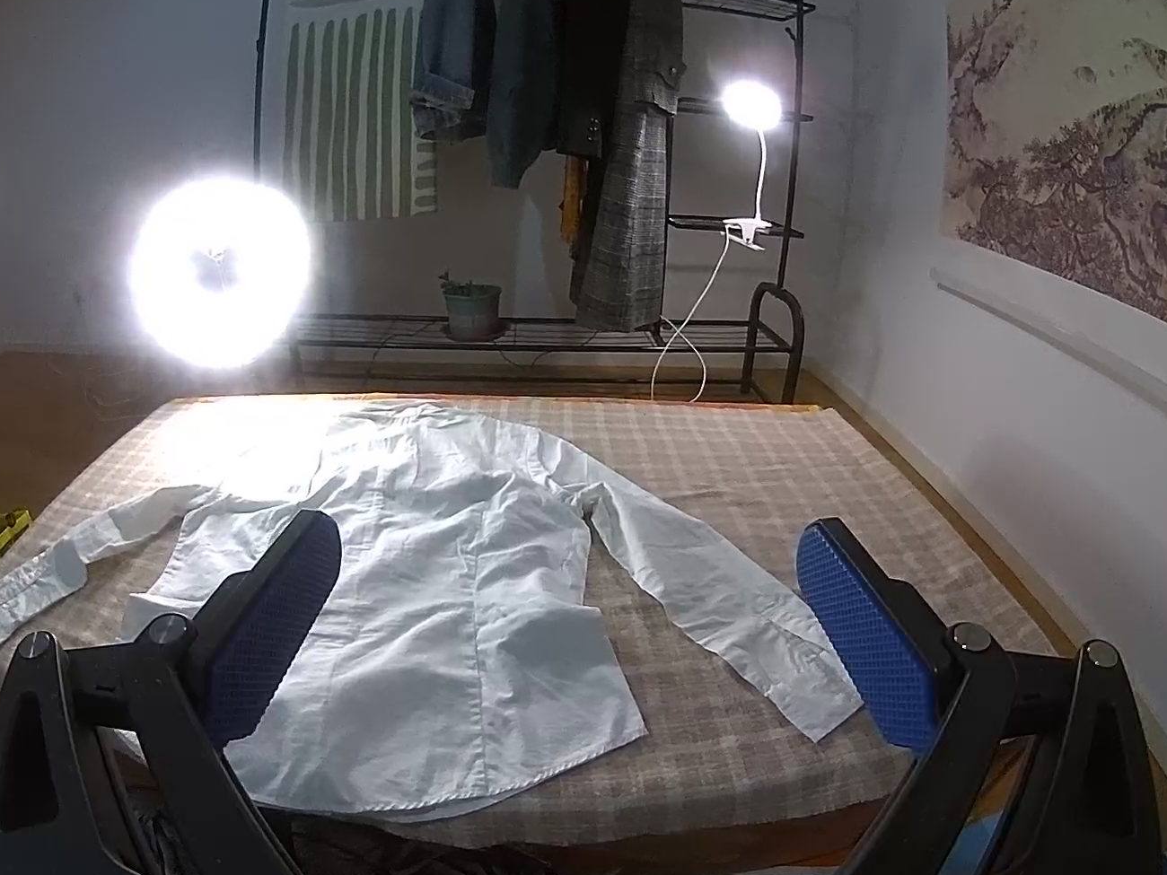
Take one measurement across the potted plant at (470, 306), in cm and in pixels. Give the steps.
Actual span ≈ 15.5 cm
Opposite edges: (470, 281), (470, 340)
Span in the image = 340 - 281 = 59 px
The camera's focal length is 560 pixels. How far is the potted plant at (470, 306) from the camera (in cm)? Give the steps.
Depth = focal length × actual span / span in the image = 560 × 15.5 / 59 = 147.1 cm
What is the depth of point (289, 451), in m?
0.691
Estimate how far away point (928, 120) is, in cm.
118.8
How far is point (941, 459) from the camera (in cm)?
120.4
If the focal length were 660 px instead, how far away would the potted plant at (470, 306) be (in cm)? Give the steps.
Depth = focal length × actual span / span in the image = 660 × 15.5 / 59 = 173.4 cm
